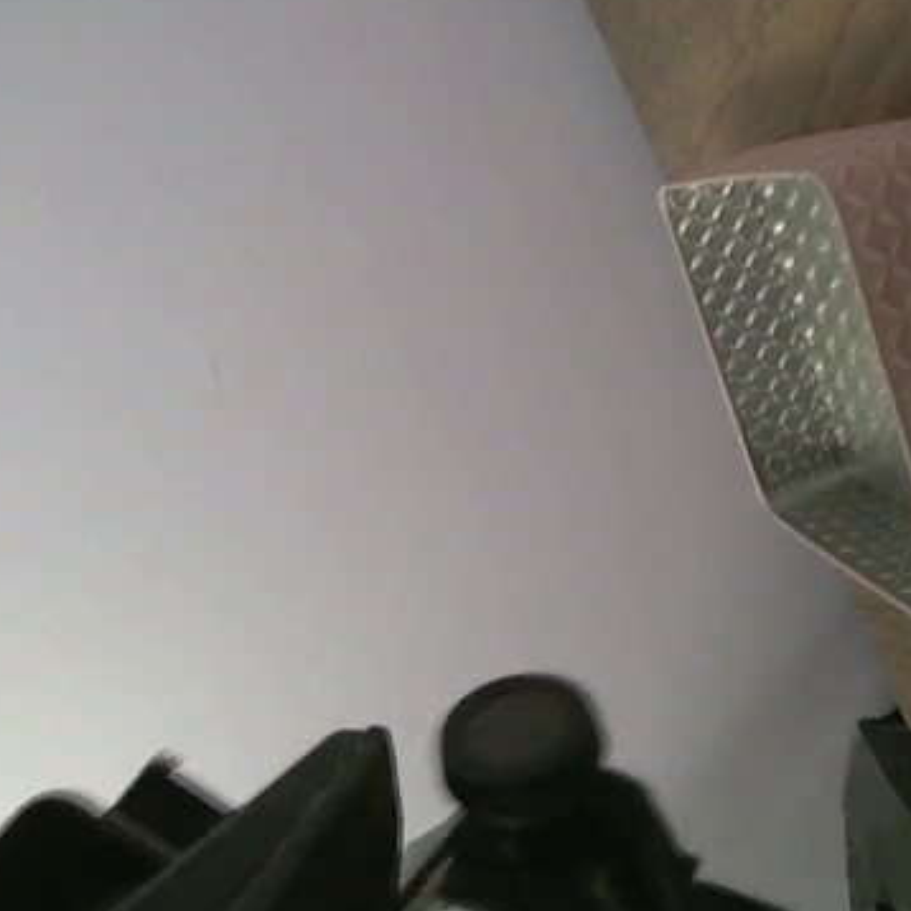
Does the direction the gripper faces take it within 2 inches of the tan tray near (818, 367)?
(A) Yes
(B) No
(B) No
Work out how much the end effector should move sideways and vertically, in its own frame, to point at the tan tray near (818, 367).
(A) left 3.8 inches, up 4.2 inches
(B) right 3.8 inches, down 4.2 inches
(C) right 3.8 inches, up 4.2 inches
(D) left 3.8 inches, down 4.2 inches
(B) right 3.8 inches, down 4.2 inches
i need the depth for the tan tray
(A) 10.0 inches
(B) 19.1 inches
(B) 19.1 inches
